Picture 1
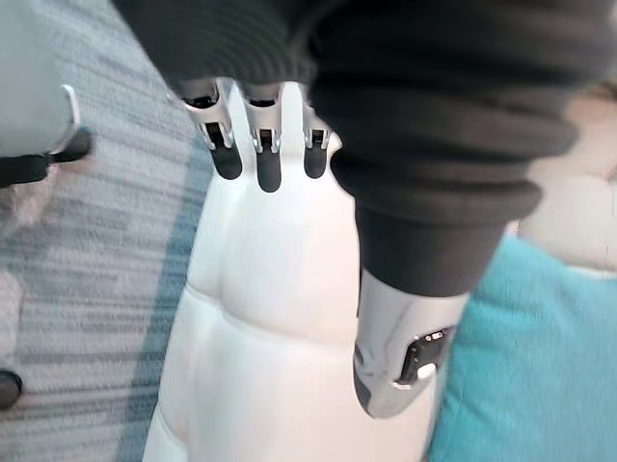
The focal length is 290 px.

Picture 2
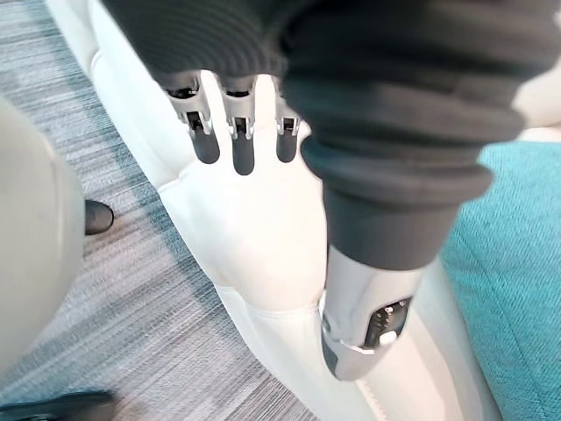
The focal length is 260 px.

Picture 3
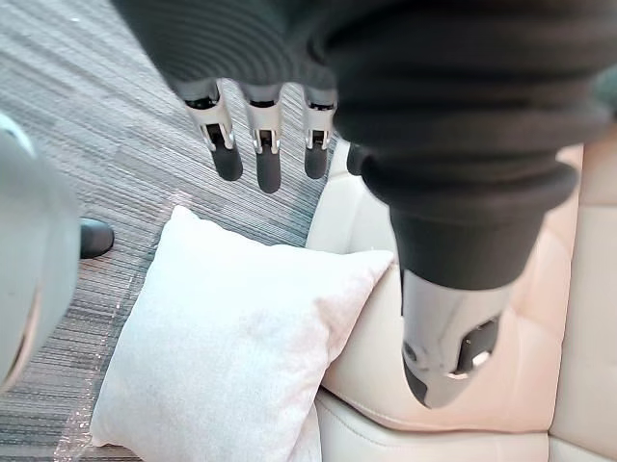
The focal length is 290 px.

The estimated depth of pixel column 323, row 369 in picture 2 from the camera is 0.29 meters.
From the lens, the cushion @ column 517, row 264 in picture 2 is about 0.21 meters away.
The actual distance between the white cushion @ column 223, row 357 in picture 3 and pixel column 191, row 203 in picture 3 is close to 0.33 meters.
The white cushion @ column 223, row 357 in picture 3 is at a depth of 0.37 meters.
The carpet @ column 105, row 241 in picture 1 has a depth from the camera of 0.52 meters.
